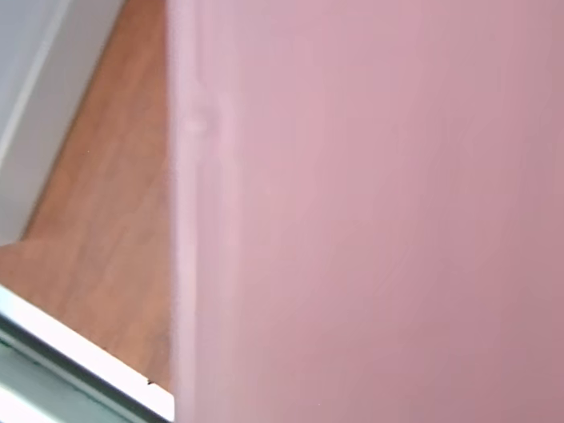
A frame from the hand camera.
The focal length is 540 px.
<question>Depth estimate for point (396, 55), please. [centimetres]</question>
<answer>6.8 centimetres.</answer>
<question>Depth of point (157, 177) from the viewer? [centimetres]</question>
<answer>It's about 16.7 centimetres away.</answer>
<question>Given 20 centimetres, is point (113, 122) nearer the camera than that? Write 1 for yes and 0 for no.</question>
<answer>1</answer>
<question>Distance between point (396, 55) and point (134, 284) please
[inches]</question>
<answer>Around 4.8 inches.</answer>
